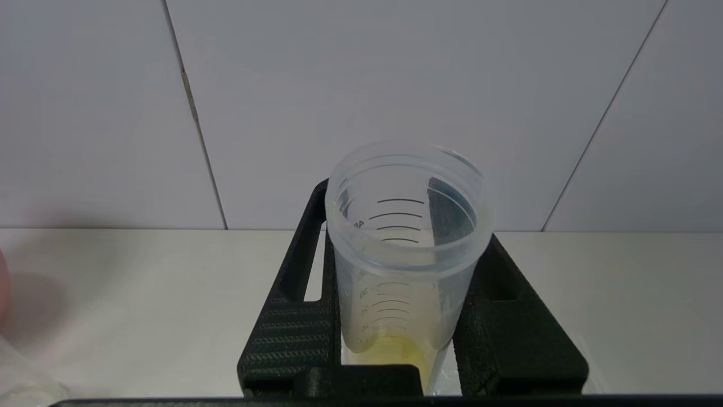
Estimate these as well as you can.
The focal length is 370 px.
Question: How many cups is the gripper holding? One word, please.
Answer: One

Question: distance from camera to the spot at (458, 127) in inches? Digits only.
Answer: 14.5

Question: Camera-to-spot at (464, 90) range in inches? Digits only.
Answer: 13.4

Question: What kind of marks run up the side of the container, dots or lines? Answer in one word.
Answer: Lines

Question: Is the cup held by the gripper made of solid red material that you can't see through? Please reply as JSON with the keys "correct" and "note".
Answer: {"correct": false, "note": "The cup is clear and colourless, so you can see through it."}

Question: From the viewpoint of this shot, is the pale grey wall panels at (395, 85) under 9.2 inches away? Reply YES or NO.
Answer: NO.

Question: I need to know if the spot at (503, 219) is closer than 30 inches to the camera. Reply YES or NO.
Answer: YES.

